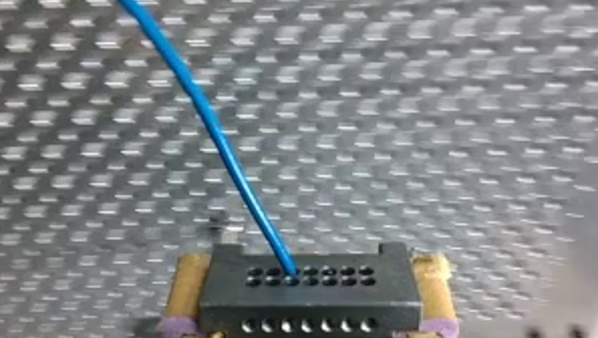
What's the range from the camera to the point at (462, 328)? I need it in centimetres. Estimated at 41.5 cm.
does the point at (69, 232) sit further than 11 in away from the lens Yep
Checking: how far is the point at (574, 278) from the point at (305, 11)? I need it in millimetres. Roughly 250 mm in a straight line.
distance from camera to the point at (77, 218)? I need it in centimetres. About 34.0 cm from the camera.
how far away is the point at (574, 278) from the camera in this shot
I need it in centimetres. That's 38.4 cm.
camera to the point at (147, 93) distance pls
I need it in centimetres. That's 29.5 cm.
